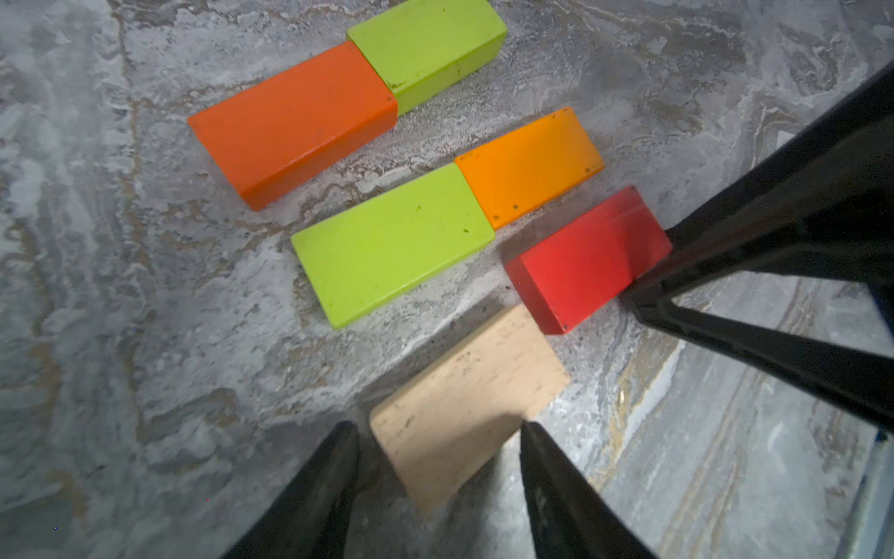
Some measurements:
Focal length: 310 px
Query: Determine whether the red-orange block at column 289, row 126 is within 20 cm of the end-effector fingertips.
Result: yes
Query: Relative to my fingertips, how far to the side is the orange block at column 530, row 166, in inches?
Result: right by 1.3 in
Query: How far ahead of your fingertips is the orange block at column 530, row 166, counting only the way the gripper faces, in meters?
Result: 0.053 m
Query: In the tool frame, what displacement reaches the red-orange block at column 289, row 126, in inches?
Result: left by 1.8 in; up by 3.2 in; forward by 1.6 in
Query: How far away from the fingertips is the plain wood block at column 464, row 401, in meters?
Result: 0.016 m
